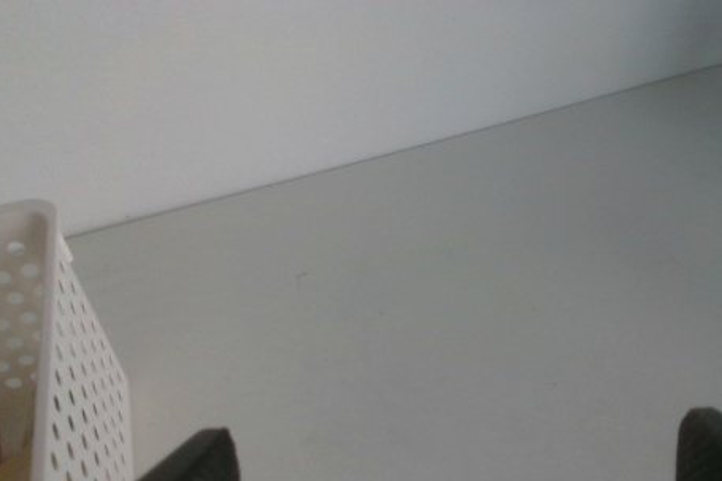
In a sideways sweep starting at the far right edge of the camera view, does the gripper line up with the dustbin at [72, 381] after or before its current spot?
A. before
B. after

B. after

Nudging the dustbin at [72, 381] sideways with fingers on its right side in the camera's view: away from the gripper or toward the gripper?
A. away from the gripper
B. toward the gripper

A. away from the gripper

